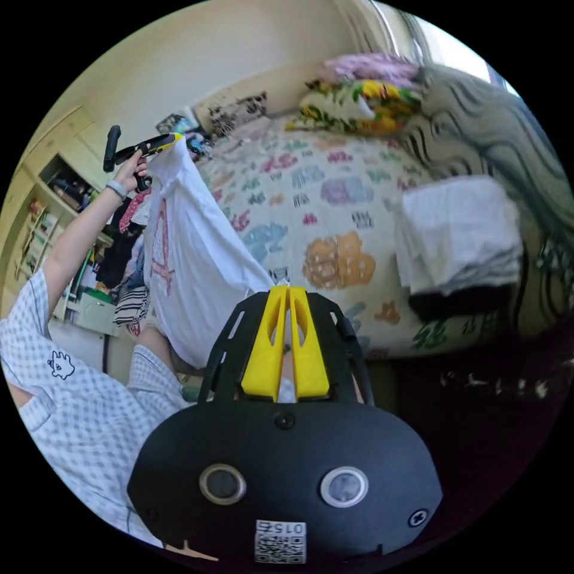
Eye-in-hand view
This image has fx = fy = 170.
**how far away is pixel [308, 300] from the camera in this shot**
Roughly 0.102 m.

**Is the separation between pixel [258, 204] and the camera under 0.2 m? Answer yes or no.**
No.

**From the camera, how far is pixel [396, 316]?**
Roughly 0.294 m.

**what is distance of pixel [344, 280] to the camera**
Roughly 0.350 m.

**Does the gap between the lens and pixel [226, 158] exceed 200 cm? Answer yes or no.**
No.

